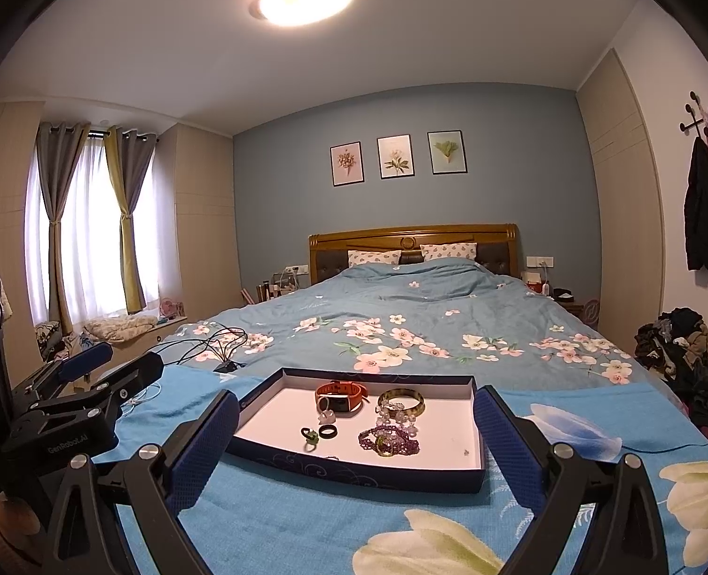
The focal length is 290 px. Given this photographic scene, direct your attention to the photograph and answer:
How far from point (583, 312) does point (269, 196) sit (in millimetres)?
3168

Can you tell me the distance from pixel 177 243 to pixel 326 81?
1945 mm

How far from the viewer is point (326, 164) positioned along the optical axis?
2.546 metres

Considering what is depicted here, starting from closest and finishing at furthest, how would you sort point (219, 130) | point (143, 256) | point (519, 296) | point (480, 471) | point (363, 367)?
point (480, 471) < point (363, 367) < point (519, 296) < point (143, 256) < point (219, 130)

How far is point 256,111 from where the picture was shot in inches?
94.56

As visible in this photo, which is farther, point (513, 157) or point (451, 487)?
point (513, 157)

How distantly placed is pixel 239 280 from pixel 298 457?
307.0 cm

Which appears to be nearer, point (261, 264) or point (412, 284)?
point (412, 284)

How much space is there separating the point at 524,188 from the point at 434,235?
0.910 meters

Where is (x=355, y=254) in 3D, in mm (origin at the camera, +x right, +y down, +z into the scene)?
(14, -270, 2381)

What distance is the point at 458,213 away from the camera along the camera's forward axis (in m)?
2.233

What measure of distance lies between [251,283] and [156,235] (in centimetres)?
117.6

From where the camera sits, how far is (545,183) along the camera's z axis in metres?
1.925

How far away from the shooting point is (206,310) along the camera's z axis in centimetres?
257.5

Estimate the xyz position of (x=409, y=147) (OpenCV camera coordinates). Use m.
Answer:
(0.474, -1.224, 2.276)

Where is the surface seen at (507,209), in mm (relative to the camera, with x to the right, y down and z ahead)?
(1255, -667, 2083)

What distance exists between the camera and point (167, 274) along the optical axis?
2.329 metres

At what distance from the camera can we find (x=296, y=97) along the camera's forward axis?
227.5cm

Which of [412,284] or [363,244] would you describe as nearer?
[412,284]

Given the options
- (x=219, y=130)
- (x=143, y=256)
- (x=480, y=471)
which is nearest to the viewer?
(x=480, y=471)

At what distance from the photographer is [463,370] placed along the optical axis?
59.5 centimetres

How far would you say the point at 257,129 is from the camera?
2735mm

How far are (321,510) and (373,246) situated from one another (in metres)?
2.288
